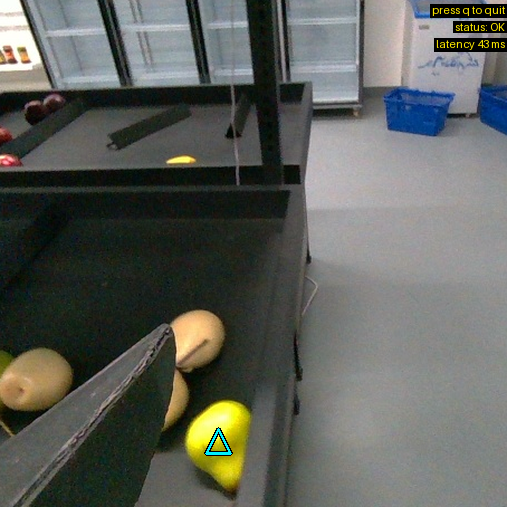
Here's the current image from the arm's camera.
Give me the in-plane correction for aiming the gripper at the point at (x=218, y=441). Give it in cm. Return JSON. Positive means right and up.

{"right_cm": -11.3, "up_cm": -33.0}

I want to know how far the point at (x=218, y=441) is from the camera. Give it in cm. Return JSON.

{"result_cm": 45.1}

